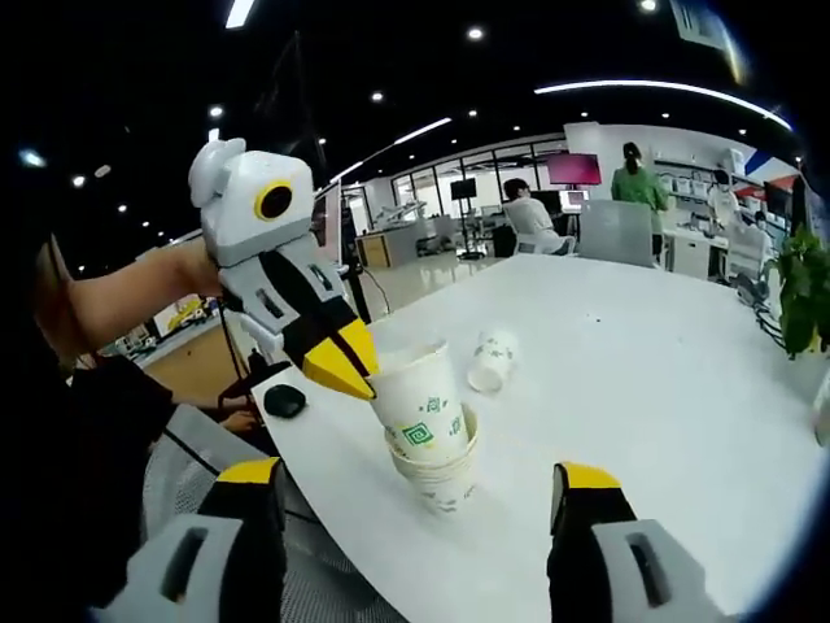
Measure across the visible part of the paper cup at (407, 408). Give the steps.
Real size ~ 5.3 cm
Edges: (377, 416), (457, 397)
Size in the image = sqrt((457 - 377)**2 + (416 - 397)**2) = 82 px
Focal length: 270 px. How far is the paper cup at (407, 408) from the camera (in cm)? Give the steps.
Distance = focal length * real size / size in the image = 270 * 5.3 / 82 = 17.5 cm
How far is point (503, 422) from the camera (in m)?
0.323
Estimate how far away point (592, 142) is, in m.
2.966
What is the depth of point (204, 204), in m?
0.120
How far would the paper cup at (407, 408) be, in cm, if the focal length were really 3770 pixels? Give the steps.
Distance = focal length * real size / size in the image = 3770 * 5.3 / 82 = 243.7 cm
